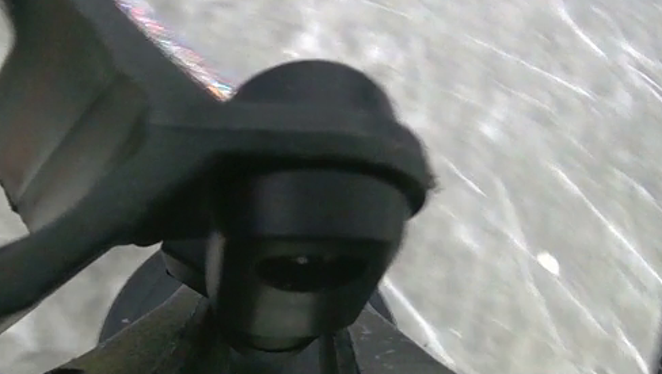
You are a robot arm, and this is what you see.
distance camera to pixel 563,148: 351 millimetres.
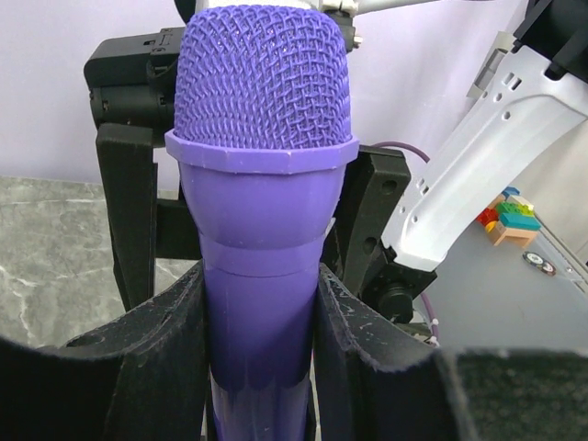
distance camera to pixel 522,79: 289 millimetres.
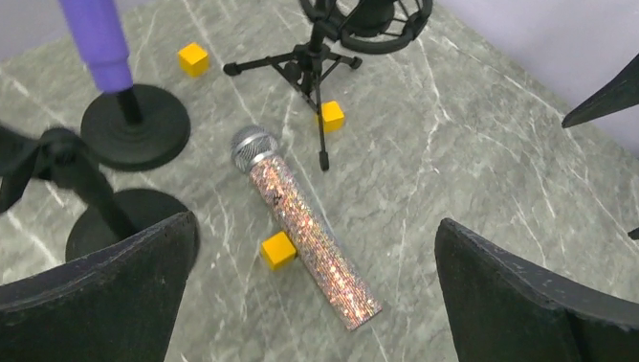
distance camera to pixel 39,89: 463 millimetres.
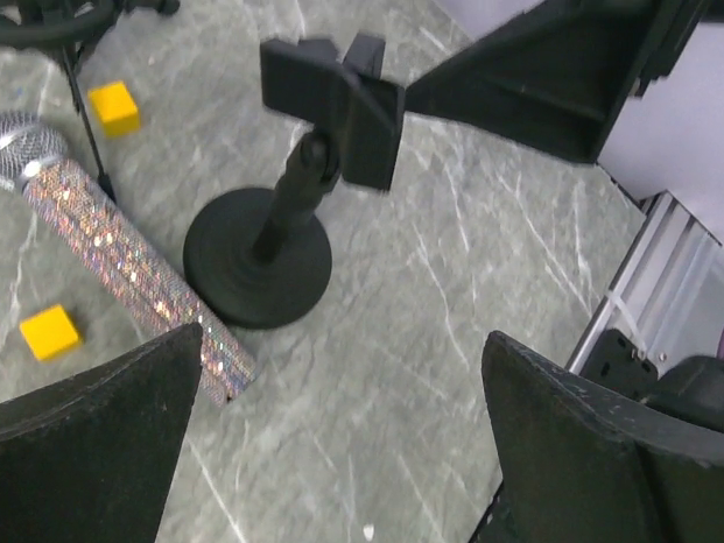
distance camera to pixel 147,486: 111 millimetres.
